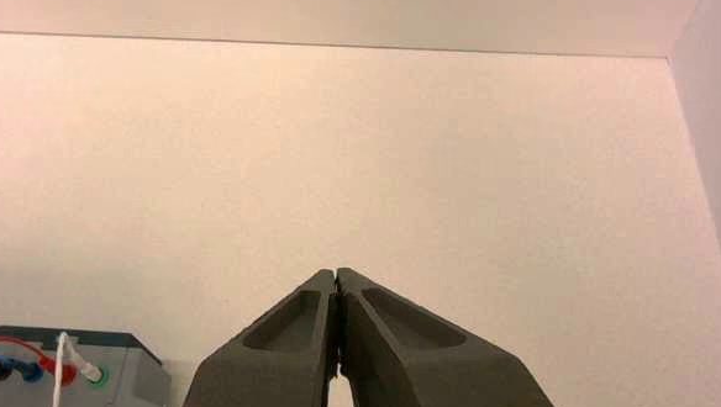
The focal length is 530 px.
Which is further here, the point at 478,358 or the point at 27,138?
the point at 27,138

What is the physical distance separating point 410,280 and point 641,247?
8.26 inches

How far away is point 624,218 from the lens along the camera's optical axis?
1.675 ft

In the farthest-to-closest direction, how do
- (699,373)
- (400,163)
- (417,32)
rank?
1. (417,32)
2. (400,163)
3. (699,373)

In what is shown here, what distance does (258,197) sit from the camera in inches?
20.25

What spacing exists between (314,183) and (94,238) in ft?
0.727

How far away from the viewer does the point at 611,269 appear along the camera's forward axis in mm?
482

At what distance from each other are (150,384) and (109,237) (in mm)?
184

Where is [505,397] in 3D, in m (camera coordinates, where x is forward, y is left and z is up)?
(0.076, -0.020, -0.027)

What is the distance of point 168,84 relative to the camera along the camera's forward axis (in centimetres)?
59.9

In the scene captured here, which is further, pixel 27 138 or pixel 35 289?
pixel 27 138

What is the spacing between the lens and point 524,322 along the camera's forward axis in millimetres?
455

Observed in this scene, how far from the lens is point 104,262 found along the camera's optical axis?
0.474 metres

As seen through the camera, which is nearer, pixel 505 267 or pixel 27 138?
pixel 505 267

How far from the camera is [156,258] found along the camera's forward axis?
0.477 metres

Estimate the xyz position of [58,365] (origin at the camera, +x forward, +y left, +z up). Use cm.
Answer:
(30.2, 18.3, -9.9)

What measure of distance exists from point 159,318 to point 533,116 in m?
0.428

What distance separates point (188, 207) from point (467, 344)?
45.6 centimetres

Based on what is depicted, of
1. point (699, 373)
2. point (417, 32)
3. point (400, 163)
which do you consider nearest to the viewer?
point (699, 373)

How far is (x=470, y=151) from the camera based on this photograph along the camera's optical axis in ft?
1.804

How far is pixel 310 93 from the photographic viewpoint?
1.940ft

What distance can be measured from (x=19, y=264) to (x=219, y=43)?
13.42 inches

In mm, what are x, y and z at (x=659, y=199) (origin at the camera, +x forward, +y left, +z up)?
(524, -281, 4)
